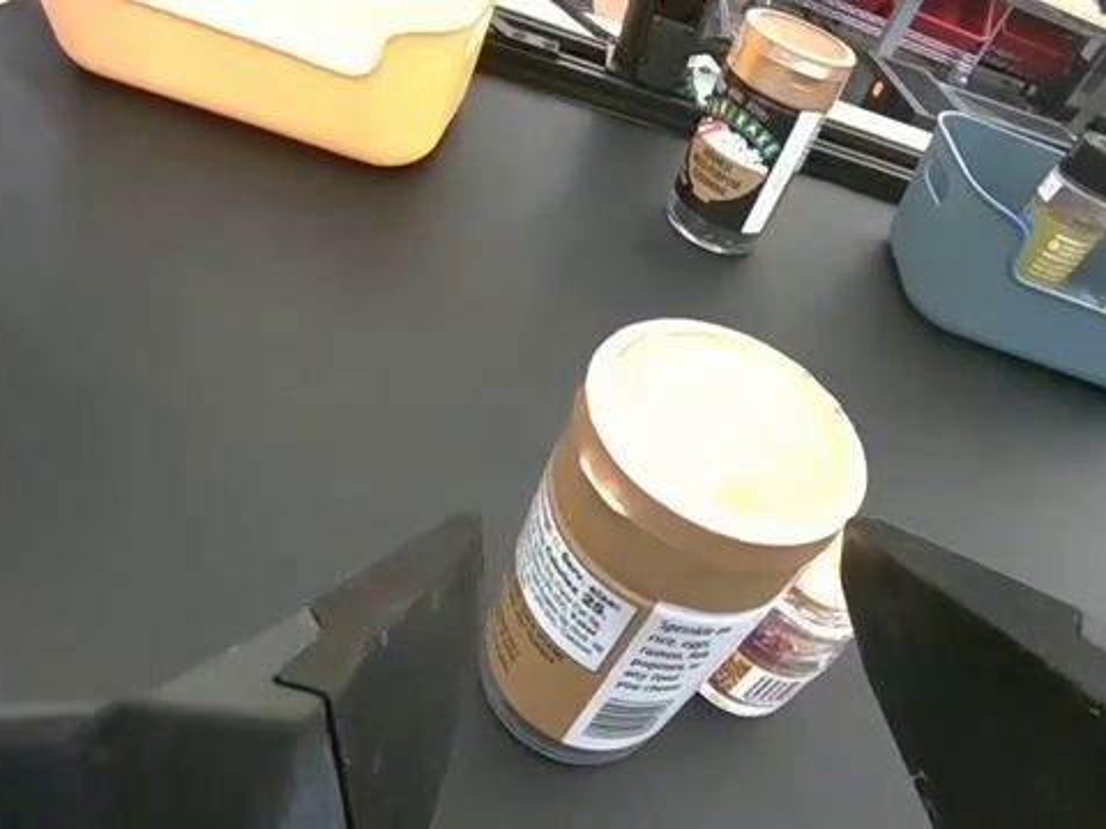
- Which way does the tiny pinkish-lidded jar seen at (782, 650) need to move relative to the camera to reach the tan-lidded jar seen at (687, 542), farther or closer?
= closer
- From what you can see, is the tan-lidded jar seen at (687, 542) too wide to fit between fingers opened to 10 cm? Return a boolean.
= false
- State which way the tiny pinkish-lidded jar seen at (782, 650) must move sideways for it to be horizontally centred in the photo.
= left
